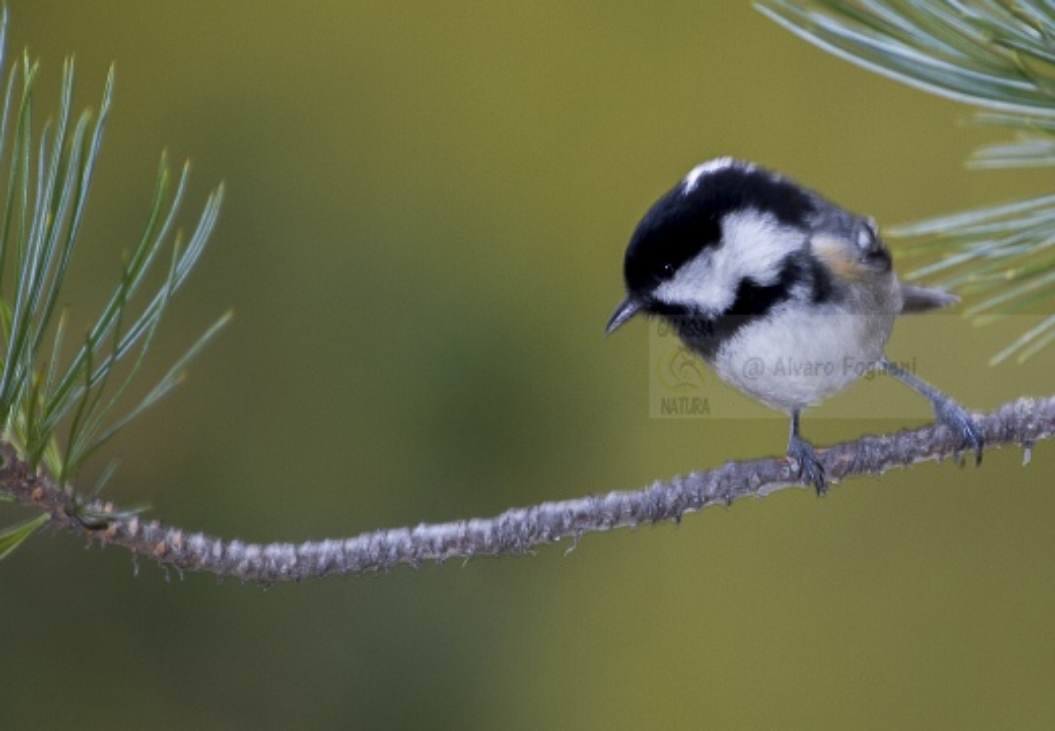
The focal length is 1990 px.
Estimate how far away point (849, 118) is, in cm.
52.9
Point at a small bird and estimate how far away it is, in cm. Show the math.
Location: (778, 293)
Endpoints: (652, 208), (980, 431)
Size in pixels = sqrt((980 - 652)^2 + (431 - 208)^2) = 397 px
Actual size ≈ 8.5 cm
Distance from the camera = focal length * actual size / size in pixels = 1990 * 8.5 / 397 = 42.6 cm
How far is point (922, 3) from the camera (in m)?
0.322
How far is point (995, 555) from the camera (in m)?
0.524
